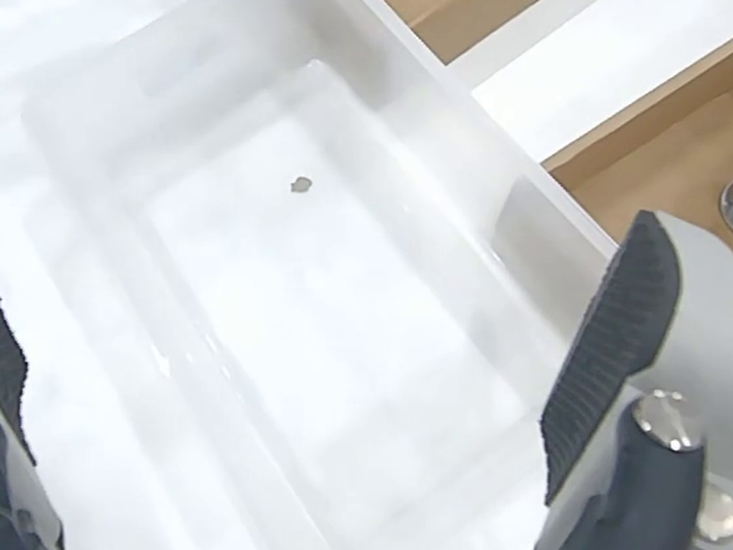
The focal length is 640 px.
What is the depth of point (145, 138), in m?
0.419
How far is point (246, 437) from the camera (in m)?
0.347
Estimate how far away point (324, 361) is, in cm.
35.9
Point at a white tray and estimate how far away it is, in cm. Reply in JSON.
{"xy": [313, 267], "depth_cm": 38.0}
